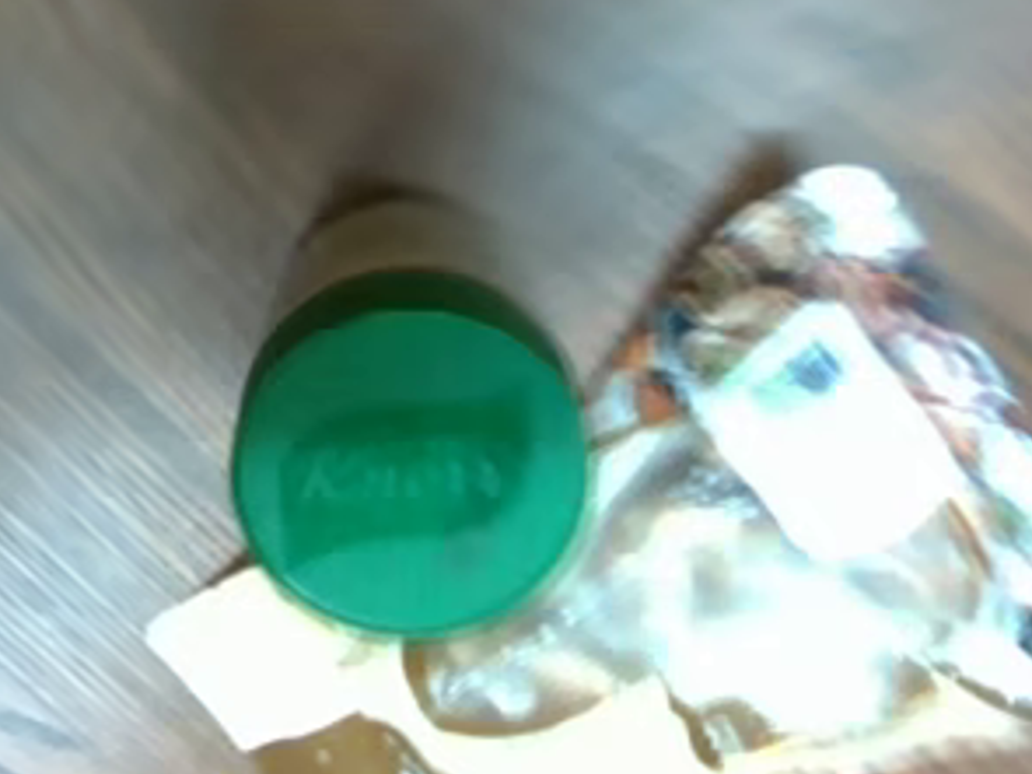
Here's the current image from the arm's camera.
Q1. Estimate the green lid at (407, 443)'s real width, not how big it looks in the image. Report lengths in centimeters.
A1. 6.2 cm

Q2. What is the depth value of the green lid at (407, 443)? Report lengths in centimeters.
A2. 20.1 cm

